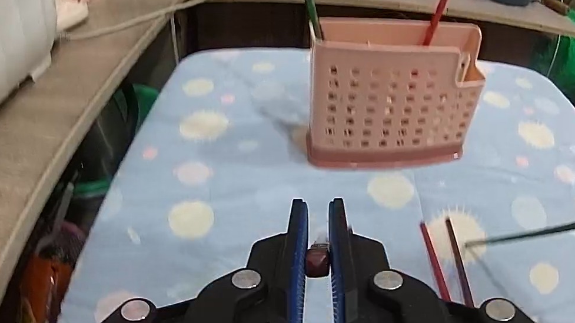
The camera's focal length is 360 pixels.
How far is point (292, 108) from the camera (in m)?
0.476
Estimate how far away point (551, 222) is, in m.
0.329
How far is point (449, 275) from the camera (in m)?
0.287
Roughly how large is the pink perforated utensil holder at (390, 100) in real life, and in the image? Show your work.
True size ≈ 16.1 cm
Edge pixels: (394, 167), (399, 20)
Apparent size = √((399 − 394)² + (167 − 20)²) = 147 px
